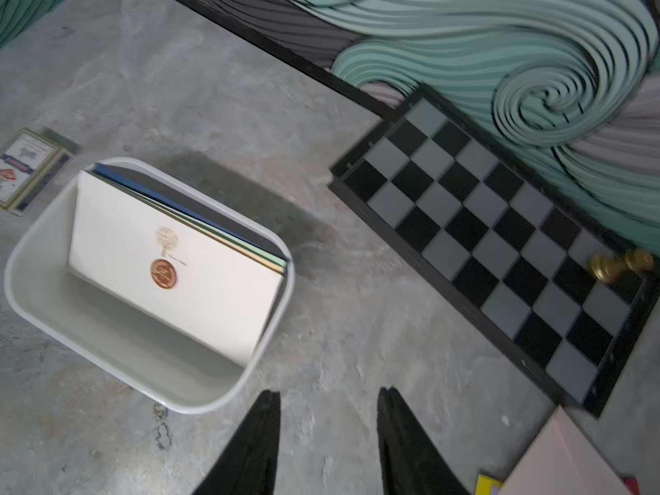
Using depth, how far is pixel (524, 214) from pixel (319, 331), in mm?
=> That's roughly 289 millimeters.
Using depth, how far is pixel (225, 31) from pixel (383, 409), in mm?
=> That's roughly 520 millimeters.
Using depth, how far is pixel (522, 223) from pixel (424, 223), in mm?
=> That's roughly 130 millimeters.
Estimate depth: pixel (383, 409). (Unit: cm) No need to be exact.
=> Close to 9 centimeters.
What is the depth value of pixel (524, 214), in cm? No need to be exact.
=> Maybe 36 centimeters.
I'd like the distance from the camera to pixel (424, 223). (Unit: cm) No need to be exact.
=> 33 centimeters from the camera.
